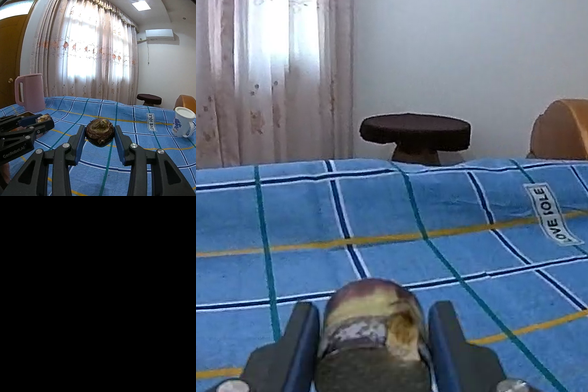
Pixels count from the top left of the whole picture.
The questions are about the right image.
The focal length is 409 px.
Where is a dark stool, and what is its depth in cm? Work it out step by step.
Location: (415, 135)
Opposite edges: (359, 133), (470, 144)
Size in the image = sqrt((470 - 359)^2 + (144 - 133)^2) = 112 px
Physical size ≈ 59.1 cm
Distance from the camera = focal length * physical size / size in the image = 409 * 59.1 / 112 = 215.8 cm
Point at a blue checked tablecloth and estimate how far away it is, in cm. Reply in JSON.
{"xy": [451, 261], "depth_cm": 36.9}
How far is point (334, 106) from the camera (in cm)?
236.2
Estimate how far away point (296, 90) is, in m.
2.04
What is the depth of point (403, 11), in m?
2.39
